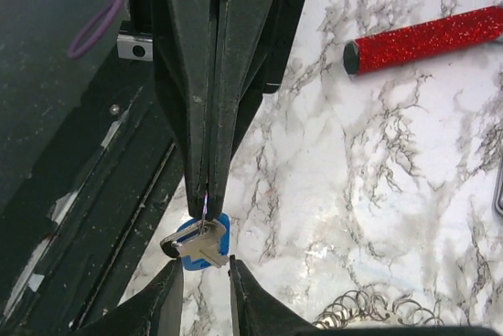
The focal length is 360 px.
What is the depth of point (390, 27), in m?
0.461
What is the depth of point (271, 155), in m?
0.389
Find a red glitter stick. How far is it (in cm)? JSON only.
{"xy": [397, 47], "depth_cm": 40.8}
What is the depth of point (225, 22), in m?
0.114
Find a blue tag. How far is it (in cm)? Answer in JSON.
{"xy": [190, 265], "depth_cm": 14.7}
